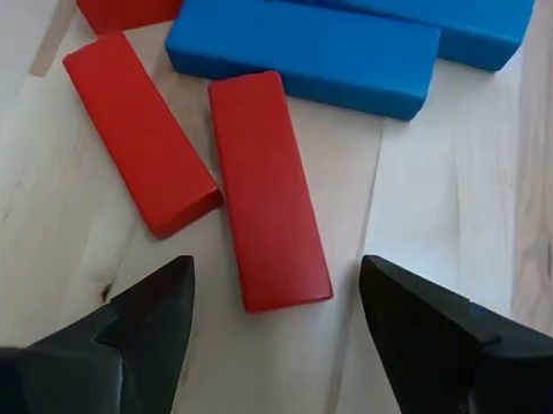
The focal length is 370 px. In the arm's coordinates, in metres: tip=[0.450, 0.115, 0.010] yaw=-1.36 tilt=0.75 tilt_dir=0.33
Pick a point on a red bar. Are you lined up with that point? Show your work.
Red bar: at (283, 270)
Going straight down, the gripper lands at: (279, 272)
Gap right in the picture ≈ 0.002 m
Gap up in the picture ≈ 0.000 m
Picture right, in the arm's axes = (cos(yaw), sin(yaw)) = (cos(-1.36), sin(-1.36)) = (0.209, -0.978)
Picture up, in the arm's axes = (-sin(yaw), cos(yaw)) = (0.978, 0.209)
Move = gap right * picture right + gap up * picture up = 0.002 * (0.209, -0.978) + 0.000 * (0.978, 0.209) = (0.000, -0.002) m
New position = tip + move = (0.450, 0.115) + (0.000, -0.002) = (0.450, 0.113) m
Length of the move = sqrt(0.000^2 + (-0.002)^2) = 0.002 m
Lined up (within 0.02 m)? 0.002 < 0.02, so yes
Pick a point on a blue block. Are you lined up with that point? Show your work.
Blue block: at (353, 59)
Going straight down, the gripper lands at: (279, 272)
Gap right in the picture ≈ 0.027 m
Gap up in the picture ≈ 0.069 m
Picture right, in the arm's axes = (cos(yaw), sin(yaw)) = (cos(-1.36), sin(-1.36)) = (0.209, -0.978)
Picture up, in the arm's axes = (-sin(yaw), cos(yaw)) = (0.978, 0.209)
Move = gap right * picture right + gap up * picture up = 0.027 * (0.209, -0.978) + 0.069 * (0.978, 0.209) = (0.073, -0.012) m
New position = tip + move = (0.450, 0.115) + (0.073, -0.012) = (0.523, 0.103) m
Length of the move = sqrt(0.073^2 + (-0.012)^2) = 0.074 m
Lined up (within 0.02 m)? 0.074 >= 0.02, so no
